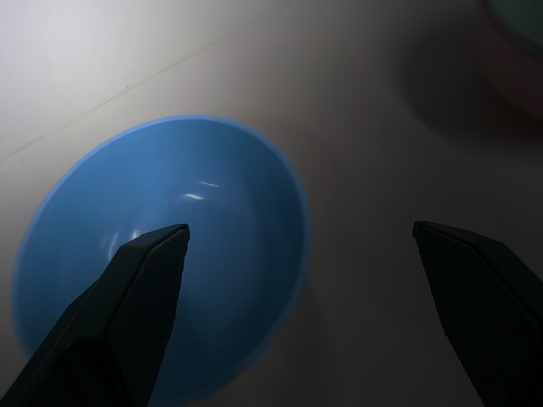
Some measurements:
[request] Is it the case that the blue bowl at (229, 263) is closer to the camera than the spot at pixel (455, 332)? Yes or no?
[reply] No
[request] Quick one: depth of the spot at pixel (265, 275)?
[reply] 7.2 in
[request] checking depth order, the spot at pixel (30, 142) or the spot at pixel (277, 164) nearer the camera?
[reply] The spot at pixel (277, 164)
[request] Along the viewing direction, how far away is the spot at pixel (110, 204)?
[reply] 7.8 in
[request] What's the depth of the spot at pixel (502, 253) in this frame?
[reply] 2.8 in
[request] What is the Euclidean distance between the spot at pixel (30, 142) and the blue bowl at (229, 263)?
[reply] 8.9 in
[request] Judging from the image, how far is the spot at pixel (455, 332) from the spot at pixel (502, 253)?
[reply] 0.9 in
